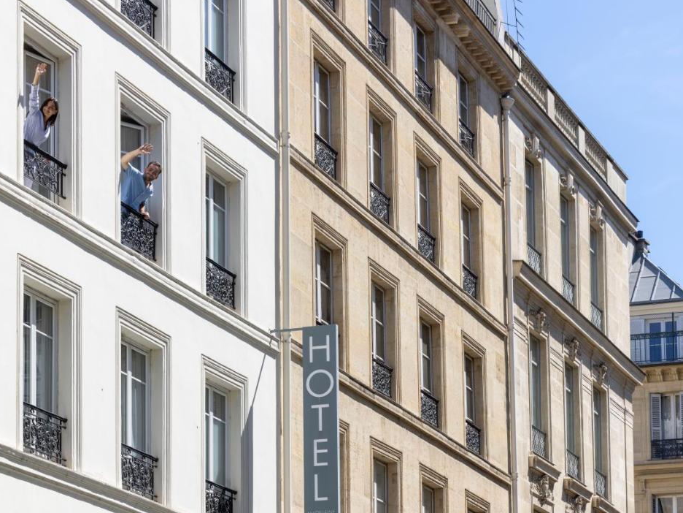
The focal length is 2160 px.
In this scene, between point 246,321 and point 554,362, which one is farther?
point 554,362

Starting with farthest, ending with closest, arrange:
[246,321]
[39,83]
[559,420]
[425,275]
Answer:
[559,420] → [425,275] → [246,321] → [39,83]

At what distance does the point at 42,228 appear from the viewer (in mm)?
22770

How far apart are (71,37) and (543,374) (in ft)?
60.6

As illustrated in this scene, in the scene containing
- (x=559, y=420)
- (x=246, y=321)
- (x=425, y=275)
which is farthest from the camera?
(x=559, y=420)

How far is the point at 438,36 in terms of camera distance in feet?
121

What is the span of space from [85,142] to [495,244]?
15604mm

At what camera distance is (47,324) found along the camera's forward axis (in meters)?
23.1

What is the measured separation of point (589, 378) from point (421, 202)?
966cm

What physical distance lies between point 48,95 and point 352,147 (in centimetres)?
910

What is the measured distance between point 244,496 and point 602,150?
2122 cm

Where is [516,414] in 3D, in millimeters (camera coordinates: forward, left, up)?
(38132, -3105, -2795)

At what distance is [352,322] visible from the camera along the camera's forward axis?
103ft

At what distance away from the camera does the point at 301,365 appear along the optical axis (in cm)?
2914

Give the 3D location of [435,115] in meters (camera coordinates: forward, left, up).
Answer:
(36.33, -1.59, 2.36)

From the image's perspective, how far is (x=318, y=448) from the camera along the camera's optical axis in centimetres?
2837

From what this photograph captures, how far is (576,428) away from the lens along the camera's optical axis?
42.5m

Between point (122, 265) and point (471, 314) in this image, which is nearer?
point (122, 265)

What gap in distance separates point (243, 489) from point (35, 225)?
19.4 feet

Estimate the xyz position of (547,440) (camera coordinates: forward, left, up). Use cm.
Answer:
(4016, -384, -342)

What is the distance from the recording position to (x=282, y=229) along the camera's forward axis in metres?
29.2

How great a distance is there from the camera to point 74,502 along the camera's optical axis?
2270cm
